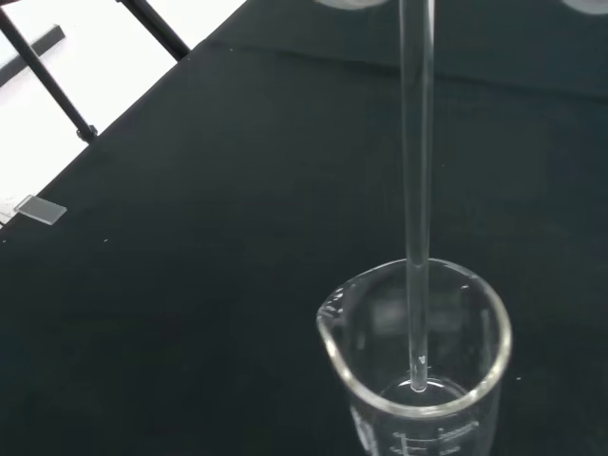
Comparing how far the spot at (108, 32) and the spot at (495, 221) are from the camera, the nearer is the spot at (495, 221).
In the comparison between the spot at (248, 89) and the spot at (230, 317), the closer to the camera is the spot at (230, 317).
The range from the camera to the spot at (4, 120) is 76.3 inches.
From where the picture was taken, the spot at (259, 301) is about 14.2 inches away.
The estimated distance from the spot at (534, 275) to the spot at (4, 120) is 78.7 inches.
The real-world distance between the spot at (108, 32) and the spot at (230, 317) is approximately 81.2 inches.
